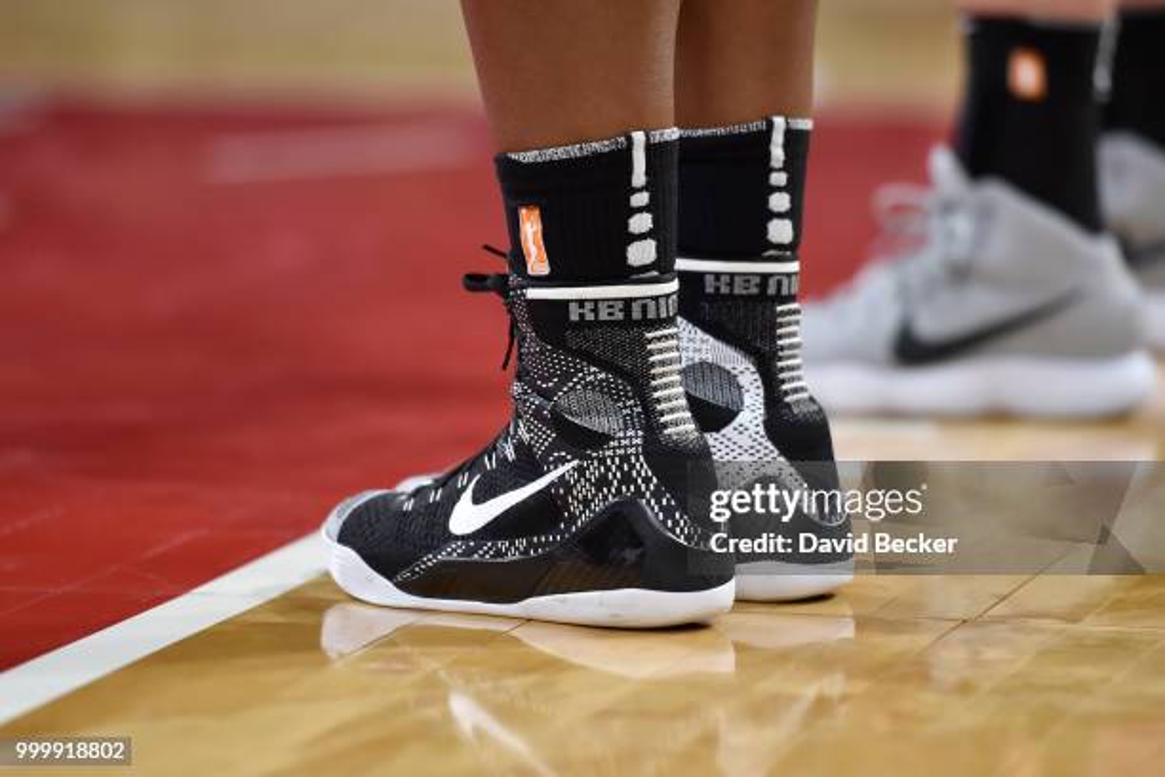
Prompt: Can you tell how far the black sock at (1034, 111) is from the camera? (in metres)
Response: 2.58

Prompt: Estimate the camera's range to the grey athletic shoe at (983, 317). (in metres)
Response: 2.60

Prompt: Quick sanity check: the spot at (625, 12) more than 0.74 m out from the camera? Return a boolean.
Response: True

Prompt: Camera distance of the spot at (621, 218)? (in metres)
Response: 1.77

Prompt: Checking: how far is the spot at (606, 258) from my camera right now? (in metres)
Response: 1.77

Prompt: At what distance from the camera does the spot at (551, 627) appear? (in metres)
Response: 1.81

